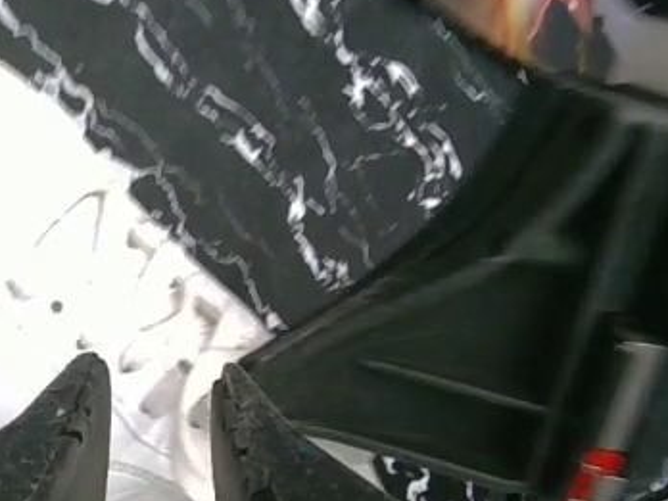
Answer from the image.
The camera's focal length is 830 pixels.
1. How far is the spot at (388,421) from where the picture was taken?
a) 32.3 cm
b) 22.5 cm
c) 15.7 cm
b)
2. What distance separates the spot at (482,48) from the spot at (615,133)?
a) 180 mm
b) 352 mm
b)
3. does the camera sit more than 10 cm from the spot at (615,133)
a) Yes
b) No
a)
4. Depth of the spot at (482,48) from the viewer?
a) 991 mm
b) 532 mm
b)
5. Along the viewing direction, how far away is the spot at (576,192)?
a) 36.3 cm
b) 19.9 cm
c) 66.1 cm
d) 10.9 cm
b)
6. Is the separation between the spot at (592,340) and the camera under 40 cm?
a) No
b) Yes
b)
